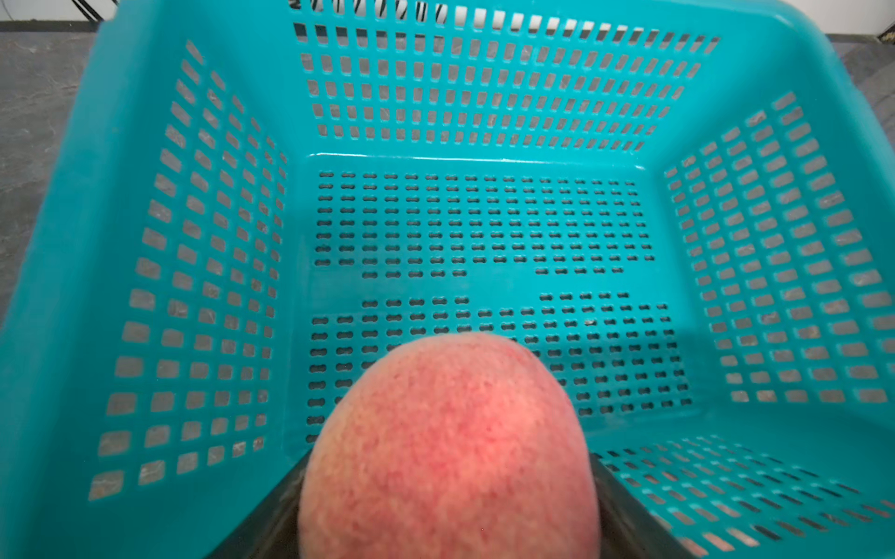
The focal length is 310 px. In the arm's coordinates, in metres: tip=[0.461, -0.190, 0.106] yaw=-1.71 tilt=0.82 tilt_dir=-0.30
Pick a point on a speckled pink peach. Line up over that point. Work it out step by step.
Speckled pink peach: pixel (449, 468)
Going straight down, the gripper lands at: (444, 460)
Offset right in the picture ≈ -0.005 m
Offset up in the picture ≈ 0.004 m
Picture right, in the arm's axes = (cos(yaw), sin(yaw)) = (cos(-1.71), sin(-1.71)) = (-0.139, -0.990)
Picture up, in the arm's axes = (-sin(yaw), cos(yaw)) = (0.990, -0.139)
Move = offset right × picture right + offset up × picture up = -0.005 × (-0.139, -0.990) + 0.004 × (0.990, -0.139) = (0.005, 0.004) m
Goal = tip + move = (0.461, -0.190) + (0.005, 0.004) = (0.466, -0.186) m
Length of the move = √(0.005² + 0.004²) = 0.006 m
Lined up before moving (within 0.02 m)? 0.006 < 0.02, so yes
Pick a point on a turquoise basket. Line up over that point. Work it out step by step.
Turquoise basket: pixel (607, 181)
Going straight down, the gripper lands at: (444, 460)
Offset right in the picture ≈ 0.151 m
Offset up in the picture ≈ 0.174 m
Picture right, in the arm's axes = (cos(yaw), sin(yaw)) = (cos(-1.71), sin(-1.71)) = (-0.139, -0.990)
Picture up, in the arm's axes = (-sin(yaw), cos(yaw)) = (0.990, -0.139)
Move = offset right × picture right + offset up × picture up = 0.151 × (-0.139, -0.990) + 0.174 × (0.990, -0.139) = (0.151, -0.174) m
Goal = tip + move = (0.461, -0.190) + (0.151, -0.174) = (0.612, -0.364) m
Length of the move = √(0.151² + (-0.174)²) = 0.230 m
Lined up before moving (within 0.02 m)? 0.230 ≥ 0.02, so no
